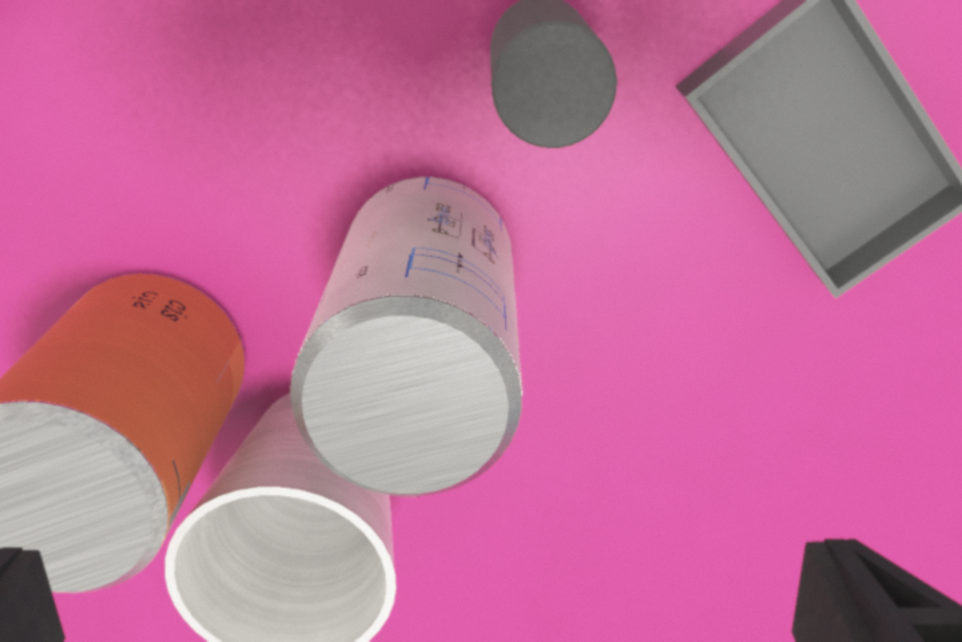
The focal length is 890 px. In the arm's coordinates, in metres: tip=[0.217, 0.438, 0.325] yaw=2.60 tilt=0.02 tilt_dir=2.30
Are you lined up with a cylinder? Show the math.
Cylinder: at (549, 74)
Spot straight below the gripper: (467, 102)
Gap right in the image ≈ 0.026 m
Gap up in the image ≈ 0.023 m
Image right, in the arm's axes = (cos(yaw), sin(yaw)) = (cos(2.60), sin(2.60)) = (-0.857, 0.516)
Image up, in the arm's axes = (-sin(yaw), cos(yaw)) = (-0.516, -0.857)
Move = gap right × image right + gap up × image up = 0.026 × (-0.857, 0.516) + 0.023 × (-0.516, -0.857) = (-0.034, -0.006) m
Target = tip + move = (0.217, 0.438) + (-0.034, -0.006) = (0.183, 0.432) m
Distance to move = √((-0.034)² + (-0.006)²) = 0.035 m
Lined up (within 0.02 m)? 0.035 ≥ 0.02, so no
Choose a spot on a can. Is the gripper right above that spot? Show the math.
Can: at (414, 344)
Spot straight below the gripper: (467, 102)
Gap right in the image ≈ -0.014 m
Gap up in the image ≈ -0.040 m
Image right, in the arm's axes = (cos(yaw), sin(yaw)) = (cos(2.60), sin(2.60)) = (-0.857, 0.516)
Image up, in the arm's axes = (-sin(yaw), cos(yaw)) = (-0.516, -0.857)
Move = gap right × image right + gap up × image up = -0.014 × (-0.857, 0.516) + (-0.040) × (-0.516, -0.857) = (0.033, 0.027) m
Target = tip + move = (0.217, 0.438) + (0.033, 0.027) = (0.250, 0.465) m
Distance to move = √(0.033² + 0.027²) = 0.043 m
Lined up (within 0.02 m)? 0.043 ≥ 0.02, so no
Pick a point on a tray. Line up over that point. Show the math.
Tray: at (829, 138)
Spot straight below the gripper: (467, 102)
Gap right in the image ≈ 0.137 m
Gap up in the image ≈ -0.016 m
Image right, in the arm's axes = (cos(yaw), sin(yaw)) = (cos(2.60), sin(2.60)) = (-0.857, 0.516)
Image up, in the arm's axes = (-sin(yaw), cos(yaw)) = (-0.516, -0.857)
Move = gap right × image right + gap up × image up = 0.137 × (-0.857, 0.516) + (-0.016) × (-0.516, -0.857) = (-0.109, 0.084) m
Target = tip + move = (0.217, 0.438) + (-0.109, 0.084) = (0.108, 0.522) m
Distance to move = √((-0.109)² + 0.084²) = 0.138 m
Lined up to begin with (within 0.02 m)? 0.138 ≥ 0.02, so no
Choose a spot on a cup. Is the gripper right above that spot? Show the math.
Cup: at (283, 547)
Spot straight below the gripper: (467, 102)
Gap right in the image ≈ -0.083 m
Gap up in the image ≈ -0.177 m
Image right, in the arm's axes = (cos(yaw), sin(yaw)) = (cos(2.60), sin(2.60)) = (-0.857, 0.516)
Image up, in the arm's axes = (-sin(yaw), cos(yaw)) = (-0.516, -0.857)
Move = gap right × image right + gap up × image up = -0.083 × (-0.857, 0.516) + (-0.177) × (-0.516, -0.857) = (0.162, 0.109) m
Target = tip + move = (0.217, 0.438) + (0.162, 0.109) = (0.379, 0.547) m
Distance to move = √(0.162² + 0.109²) = 0.195 m
Lined up (within 0.02 m)? 0.195 ≥ 0.02, so no
